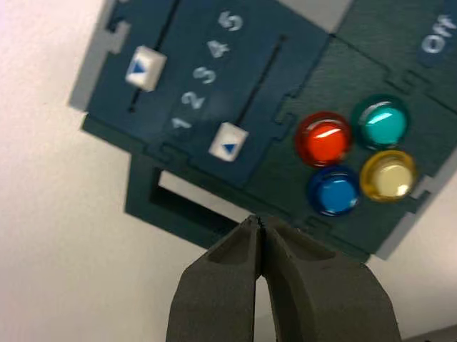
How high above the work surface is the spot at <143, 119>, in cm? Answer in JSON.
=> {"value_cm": 8.8}
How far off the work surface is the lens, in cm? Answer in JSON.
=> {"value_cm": 26.4}
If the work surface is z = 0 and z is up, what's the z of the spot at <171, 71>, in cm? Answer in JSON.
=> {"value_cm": 8.8}
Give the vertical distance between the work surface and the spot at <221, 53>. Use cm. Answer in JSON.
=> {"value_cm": 8.8}
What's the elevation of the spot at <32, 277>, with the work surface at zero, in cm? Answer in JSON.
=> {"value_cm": 0.0}
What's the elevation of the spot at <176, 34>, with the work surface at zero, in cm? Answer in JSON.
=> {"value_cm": 8.8}
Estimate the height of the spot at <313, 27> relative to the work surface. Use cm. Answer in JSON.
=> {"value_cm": 8.7}
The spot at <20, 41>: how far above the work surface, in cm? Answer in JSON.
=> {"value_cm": 0.0}
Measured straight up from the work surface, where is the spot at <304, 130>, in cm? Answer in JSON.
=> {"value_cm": 9.2}
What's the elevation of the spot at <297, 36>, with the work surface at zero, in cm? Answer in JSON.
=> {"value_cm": 8.7}
